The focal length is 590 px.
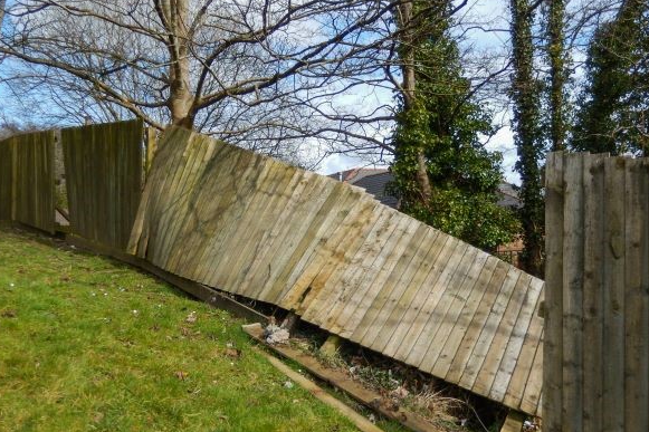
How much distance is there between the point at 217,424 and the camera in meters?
3.92

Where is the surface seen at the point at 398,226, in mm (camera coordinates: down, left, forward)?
(107, -778, 6207)

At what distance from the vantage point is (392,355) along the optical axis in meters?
5.28

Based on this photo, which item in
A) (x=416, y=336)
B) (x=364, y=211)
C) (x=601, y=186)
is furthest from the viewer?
(x=364, y=211)

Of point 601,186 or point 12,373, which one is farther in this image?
point 12,373

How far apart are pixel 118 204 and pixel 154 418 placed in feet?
17.3

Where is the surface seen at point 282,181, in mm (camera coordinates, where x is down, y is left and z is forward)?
(-402, 493, 6849)

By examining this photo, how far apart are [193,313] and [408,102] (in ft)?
30.3

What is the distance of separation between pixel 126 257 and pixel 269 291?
3.14m

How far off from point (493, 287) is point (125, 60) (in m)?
6.34

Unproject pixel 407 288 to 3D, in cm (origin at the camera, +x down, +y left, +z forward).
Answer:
(71, -81, 573)

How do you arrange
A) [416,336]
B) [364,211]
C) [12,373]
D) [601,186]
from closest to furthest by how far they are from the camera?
[601,186]
[12,373]
[416,336]
[364,211]

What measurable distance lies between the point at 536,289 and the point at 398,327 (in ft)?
4.64

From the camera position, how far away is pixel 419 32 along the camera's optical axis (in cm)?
815

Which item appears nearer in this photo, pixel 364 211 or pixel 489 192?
pixel 364 211

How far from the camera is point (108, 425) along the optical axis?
3.66 meters

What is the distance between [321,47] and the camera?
301 inches

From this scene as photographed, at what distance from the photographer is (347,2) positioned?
7220 millimetres

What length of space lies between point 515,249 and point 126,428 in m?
13.5

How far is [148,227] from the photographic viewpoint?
804cm

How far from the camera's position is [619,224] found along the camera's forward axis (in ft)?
10.7

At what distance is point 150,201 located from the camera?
26.7 ft

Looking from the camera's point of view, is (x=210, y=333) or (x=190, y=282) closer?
(x=210, y=333)
